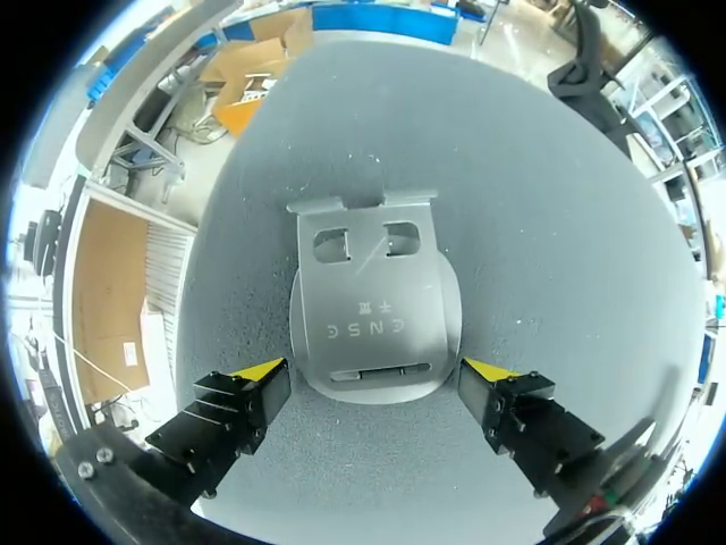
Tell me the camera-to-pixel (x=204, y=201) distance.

898 millimeters

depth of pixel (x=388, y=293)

97 millimeters

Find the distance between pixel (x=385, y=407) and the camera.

111 millimeters

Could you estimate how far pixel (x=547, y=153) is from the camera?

125 millimeters

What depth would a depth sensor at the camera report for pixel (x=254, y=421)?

67 millimeters

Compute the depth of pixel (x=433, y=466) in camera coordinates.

108 millimeters

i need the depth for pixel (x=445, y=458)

108 millimeters

